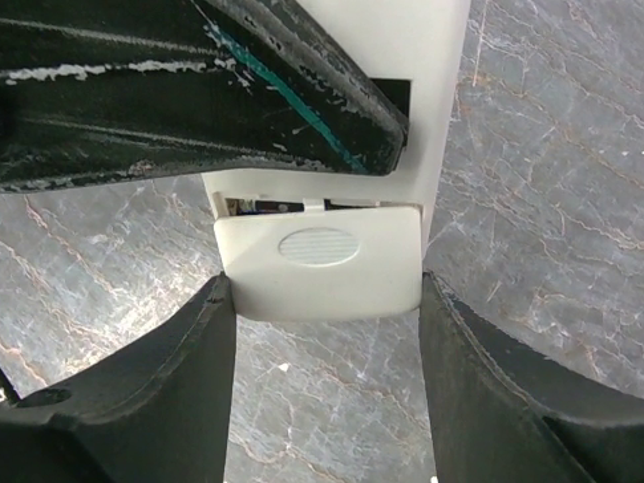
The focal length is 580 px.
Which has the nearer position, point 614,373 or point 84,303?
point 614,373

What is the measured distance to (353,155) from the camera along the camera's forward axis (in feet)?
0.348

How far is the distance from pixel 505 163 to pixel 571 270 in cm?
6.7

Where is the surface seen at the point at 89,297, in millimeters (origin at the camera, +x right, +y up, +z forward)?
(-129, -31, 323)

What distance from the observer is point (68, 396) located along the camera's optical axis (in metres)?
0.076

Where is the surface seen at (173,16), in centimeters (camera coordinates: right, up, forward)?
(-2.2, 3.3, 8.4)

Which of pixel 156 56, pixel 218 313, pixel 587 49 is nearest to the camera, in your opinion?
pixel 156 56

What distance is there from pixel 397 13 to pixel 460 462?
2.94 inches

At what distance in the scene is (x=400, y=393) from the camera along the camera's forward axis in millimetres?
303

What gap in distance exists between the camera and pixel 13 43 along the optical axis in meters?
0.085

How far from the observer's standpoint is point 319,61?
0.292ft

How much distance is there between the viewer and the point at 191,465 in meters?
0.092

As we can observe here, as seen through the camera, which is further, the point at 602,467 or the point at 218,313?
the point at 218,313

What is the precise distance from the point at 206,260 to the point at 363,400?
114 millimetres

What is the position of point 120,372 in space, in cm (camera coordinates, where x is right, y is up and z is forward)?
(-3.0, -1.9, 8.7)

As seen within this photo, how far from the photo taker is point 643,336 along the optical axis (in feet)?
0.974

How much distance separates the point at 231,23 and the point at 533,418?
6.6 cm

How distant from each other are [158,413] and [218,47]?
54 millimetres

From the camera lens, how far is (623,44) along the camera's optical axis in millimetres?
318

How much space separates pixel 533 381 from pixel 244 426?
0.822 ft

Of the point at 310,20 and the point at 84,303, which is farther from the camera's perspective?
the point at 84,303

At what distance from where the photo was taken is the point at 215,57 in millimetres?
89

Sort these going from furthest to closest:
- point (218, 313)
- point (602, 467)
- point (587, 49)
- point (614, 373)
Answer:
point (587, 49), point (614, 373), point (218, 313), point (602, 467)
